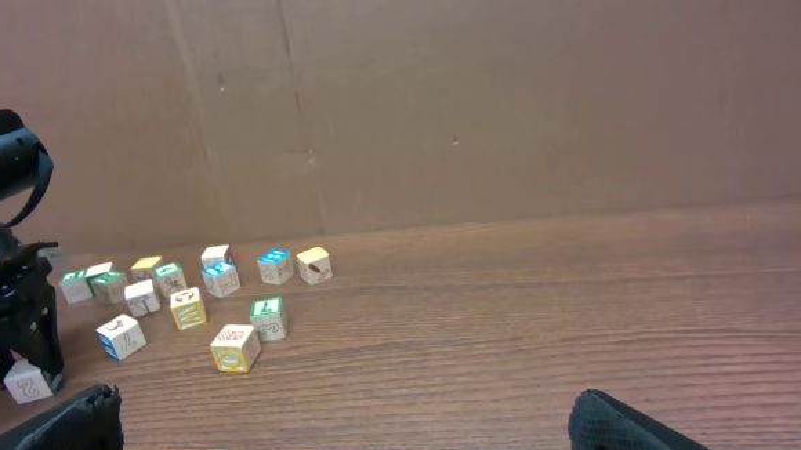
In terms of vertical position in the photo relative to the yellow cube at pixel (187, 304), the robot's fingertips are further down.
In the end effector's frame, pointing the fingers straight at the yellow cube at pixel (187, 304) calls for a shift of 18.0 centimeters left and 18.0 centimeters down.
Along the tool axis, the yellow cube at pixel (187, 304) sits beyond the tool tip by 33.0 centimeters.
